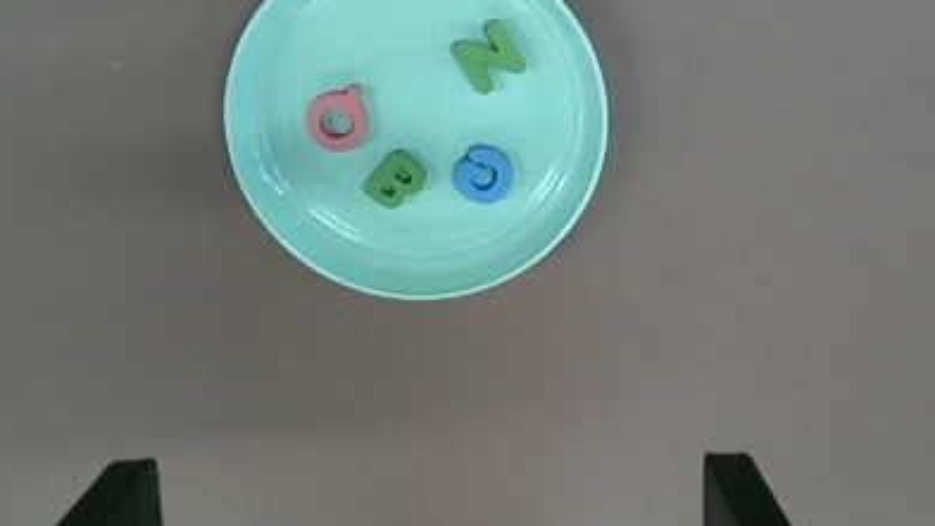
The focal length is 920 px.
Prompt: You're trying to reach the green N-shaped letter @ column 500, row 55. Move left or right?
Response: Looks like right.

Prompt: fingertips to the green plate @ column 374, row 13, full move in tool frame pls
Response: Go 1.9 inches left, 3.4 inches up and 12.9 inches forward.

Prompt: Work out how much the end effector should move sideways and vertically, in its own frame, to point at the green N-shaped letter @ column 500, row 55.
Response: Go 0.7 inches right and 2.5 inches up.

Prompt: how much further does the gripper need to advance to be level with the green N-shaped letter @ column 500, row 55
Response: Something like 12.8 inches.

